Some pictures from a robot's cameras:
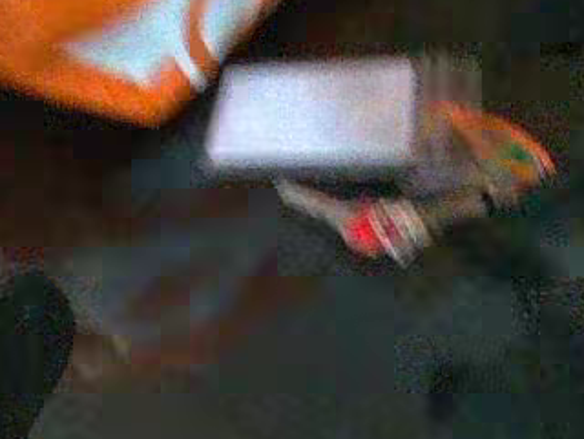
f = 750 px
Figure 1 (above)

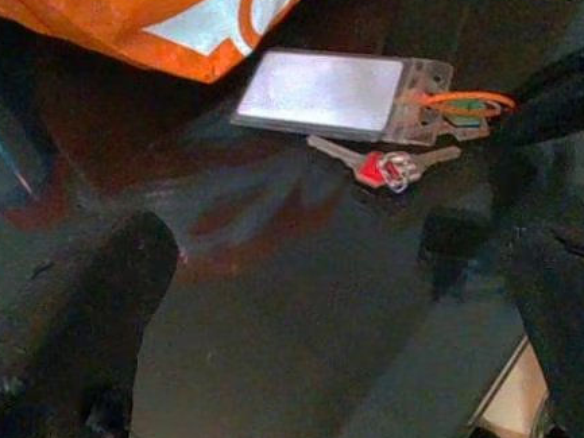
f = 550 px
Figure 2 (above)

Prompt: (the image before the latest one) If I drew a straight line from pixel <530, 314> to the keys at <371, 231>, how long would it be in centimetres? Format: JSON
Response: {"estimate_cm": 18}

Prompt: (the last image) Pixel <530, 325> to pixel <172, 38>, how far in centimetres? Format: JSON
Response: {"estimate_cm": 23}

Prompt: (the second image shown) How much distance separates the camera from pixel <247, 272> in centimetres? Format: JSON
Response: {"estimate_cm": 26}

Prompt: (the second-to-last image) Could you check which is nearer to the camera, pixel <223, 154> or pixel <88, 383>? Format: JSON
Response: {"estimate": "pixel <88, 383>"}

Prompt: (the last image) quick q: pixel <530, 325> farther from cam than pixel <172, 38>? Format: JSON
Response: {"estimate": false}

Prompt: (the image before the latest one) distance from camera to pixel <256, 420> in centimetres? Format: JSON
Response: {"estimate_cm": 25}

